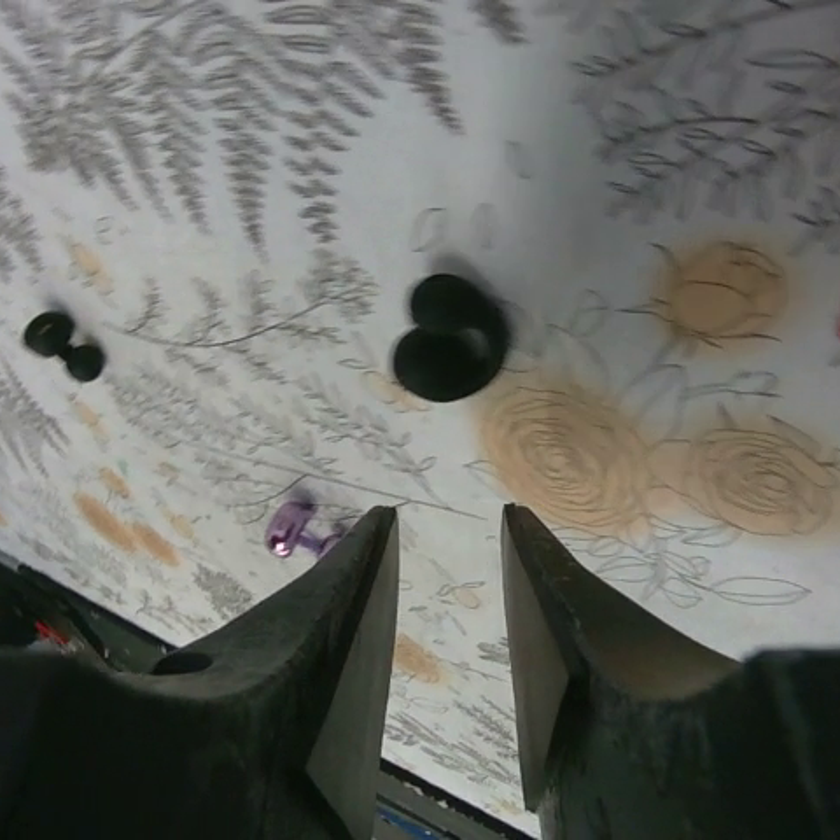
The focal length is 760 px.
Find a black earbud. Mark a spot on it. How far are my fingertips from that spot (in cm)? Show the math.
Where the fingertips would meet: pixel (449, 521), depth ≈ 14.9 cm
Black earbud: pixel (51, 328), depth ≈ 24.4 cm
Forward = object depth − fingertip depth = 24.4 − 14.9 = 9.5 cm
Right of the fingertips ≈ -12.9 cm
Down from the fingertips ≈ -5.1 cm
Distance = √(forward² + right² + down²) = √(9.5² + (-12.9)² + (-5.1)²) = 16.8 cm
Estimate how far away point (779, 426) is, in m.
0.130
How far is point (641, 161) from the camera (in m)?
0.114
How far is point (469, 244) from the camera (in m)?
0.141
